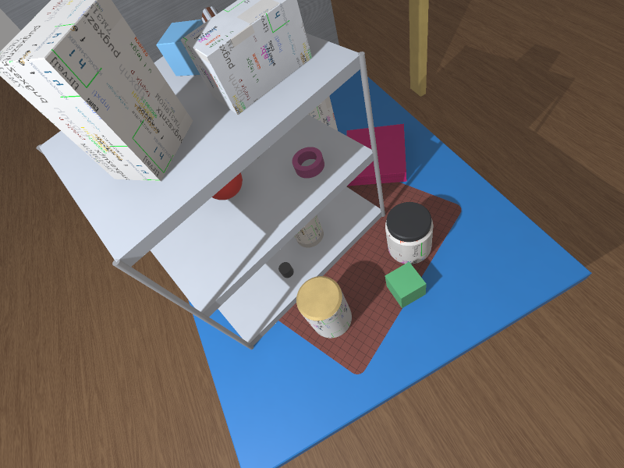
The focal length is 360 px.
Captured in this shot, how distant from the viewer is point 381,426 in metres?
1.246

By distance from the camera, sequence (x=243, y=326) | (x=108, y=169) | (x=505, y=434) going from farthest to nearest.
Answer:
(x=505, y=434)
(x=243, y=326)
(x=108, y=169)

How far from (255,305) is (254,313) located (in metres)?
0.015

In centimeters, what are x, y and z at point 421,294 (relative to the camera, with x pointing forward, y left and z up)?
(62.4, -19.1, -10.5)

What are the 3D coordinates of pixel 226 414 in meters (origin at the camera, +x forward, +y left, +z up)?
(0.613, 0.146, -0.309)

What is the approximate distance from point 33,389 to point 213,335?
5.082ft

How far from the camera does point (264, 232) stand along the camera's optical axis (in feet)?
1.810

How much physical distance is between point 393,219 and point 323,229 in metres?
0.168

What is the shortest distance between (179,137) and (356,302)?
0.409 m

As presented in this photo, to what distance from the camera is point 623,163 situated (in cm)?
151.9

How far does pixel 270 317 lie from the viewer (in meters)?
0.664

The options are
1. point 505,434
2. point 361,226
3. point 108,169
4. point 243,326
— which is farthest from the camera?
point 505,434

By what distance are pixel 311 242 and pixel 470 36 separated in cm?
211.9

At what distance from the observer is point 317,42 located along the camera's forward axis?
47.2cm

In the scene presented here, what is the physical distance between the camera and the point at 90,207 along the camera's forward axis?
415mm

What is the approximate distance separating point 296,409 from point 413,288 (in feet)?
0.912

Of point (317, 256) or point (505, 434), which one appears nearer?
point (317, 256)

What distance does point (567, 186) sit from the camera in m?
1.527

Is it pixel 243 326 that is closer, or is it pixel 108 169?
pixel 108 169

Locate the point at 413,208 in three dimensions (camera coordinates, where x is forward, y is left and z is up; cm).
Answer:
(61.5, -17.4, 4.3)

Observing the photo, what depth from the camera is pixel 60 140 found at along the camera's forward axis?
50.3cm

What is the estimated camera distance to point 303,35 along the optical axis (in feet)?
1.412
